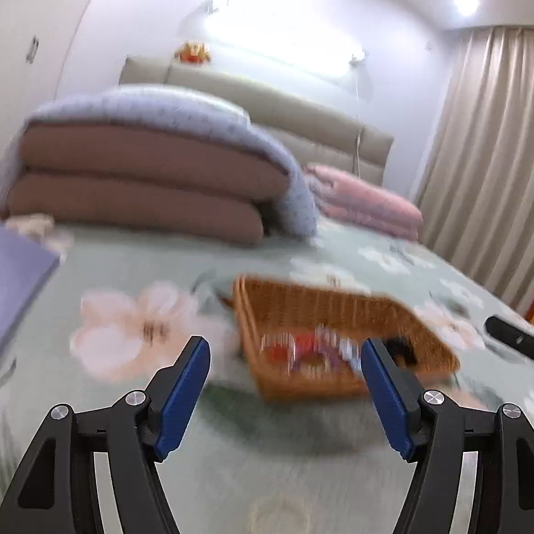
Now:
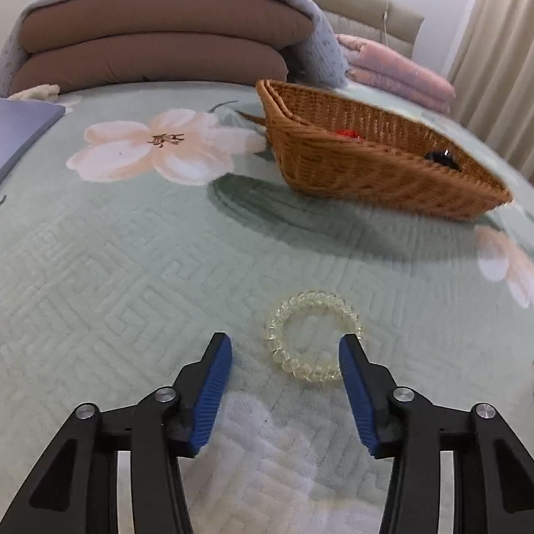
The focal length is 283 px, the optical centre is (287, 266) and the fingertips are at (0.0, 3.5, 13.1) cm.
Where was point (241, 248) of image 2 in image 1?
[219, 465]
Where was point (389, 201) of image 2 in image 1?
[343, 395]
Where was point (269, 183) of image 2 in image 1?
[243, 393]
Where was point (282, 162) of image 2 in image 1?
[253, 372]
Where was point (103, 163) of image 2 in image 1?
[102, 354]
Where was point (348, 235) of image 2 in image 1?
[305, 436]
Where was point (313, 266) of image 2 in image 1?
[277, 470]
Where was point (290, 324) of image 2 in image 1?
[260, 517]
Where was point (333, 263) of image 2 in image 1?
[291, 468]
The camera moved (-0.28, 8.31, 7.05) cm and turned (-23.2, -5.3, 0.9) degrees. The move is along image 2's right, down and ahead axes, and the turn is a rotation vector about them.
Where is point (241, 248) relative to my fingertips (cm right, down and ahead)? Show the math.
In image 1: (219, 465)
Lens distortion: too large to triangulate
Estimated depth ≈ 17.4 cm
Right of the camera = (x − centre x) × depth / focal length = (241 − 287) × 17.4 / 283 = -2.8 cm
Down from the camera = (y − centre y) × depth / focal length = (248 − 266) × 17.4 / 283 = -1.1 cm
Offset = (right, down, depth) − fingertips = (-2.8, -1.1, 17.4) − (0.0, 3.5, 13.1) = (-2.8, -4.6, 4.3) cm
If I closed now, would that point be between the fingertips? no
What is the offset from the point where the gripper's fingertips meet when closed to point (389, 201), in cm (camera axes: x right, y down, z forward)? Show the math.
In image 1: (343, 395)
Lens distortion: too large to triangulate
Estimated depth ≈ 24.7 cm
Right of the camera ≈ 9.4 cm
Down from the camera ≈ -6.0 cm
Offset = (right, down, depth) − fingertips = (9.4, -6.0, 24.7) − (0.0, 3.5, 13.1) = (9.4, -9.5, 11.6) cm
If I closed now, would that point be between the fingertips? no
